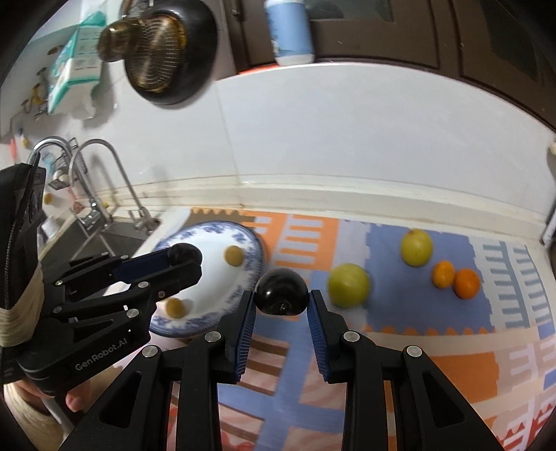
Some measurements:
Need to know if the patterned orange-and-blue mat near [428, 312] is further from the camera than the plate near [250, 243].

nope

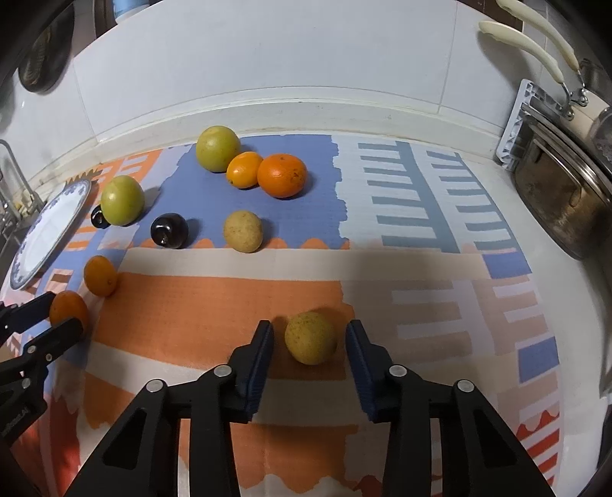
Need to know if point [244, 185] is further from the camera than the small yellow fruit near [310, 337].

yep

